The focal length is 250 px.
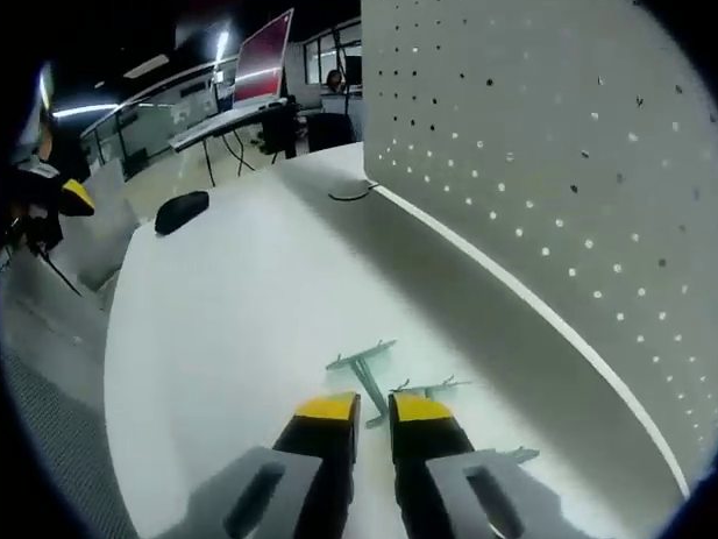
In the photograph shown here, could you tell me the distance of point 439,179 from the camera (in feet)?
0.681

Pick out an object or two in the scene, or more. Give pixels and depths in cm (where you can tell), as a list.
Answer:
- cable [355, 198]
- white table [217, 318]: 17.3 cm
- upright white pegboard mounting plate [542, 143]: 10.9 cm
- black mouse [182, 211]: 29.1 cm

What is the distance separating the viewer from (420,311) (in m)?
0.171

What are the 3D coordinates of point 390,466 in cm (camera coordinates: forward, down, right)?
(9.8, 10.3, 1.5)

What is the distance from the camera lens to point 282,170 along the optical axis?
1.289 feet

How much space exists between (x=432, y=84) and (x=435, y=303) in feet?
0.600

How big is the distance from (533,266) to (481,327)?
64 mm

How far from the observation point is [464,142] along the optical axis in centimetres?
16.4

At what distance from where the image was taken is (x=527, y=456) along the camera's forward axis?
0.084m

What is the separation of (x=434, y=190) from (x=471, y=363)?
0.521 ft

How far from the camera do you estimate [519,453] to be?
0.289 feet

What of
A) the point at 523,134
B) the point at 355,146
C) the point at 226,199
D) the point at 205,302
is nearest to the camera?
the point at 523,134

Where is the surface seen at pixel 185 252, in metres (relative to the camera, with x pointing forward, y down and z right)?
(0.243, -0.023, -0.210)

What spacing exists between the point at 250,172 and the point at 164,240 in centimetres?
20.7

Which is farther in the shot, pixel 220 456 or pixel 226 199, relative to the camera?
pixel 226 199

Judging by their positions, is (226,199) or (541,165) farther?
(226,199)

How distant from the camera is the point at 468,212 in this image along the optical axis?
19.4cm

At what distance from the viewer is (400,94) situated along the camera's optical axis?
192mm
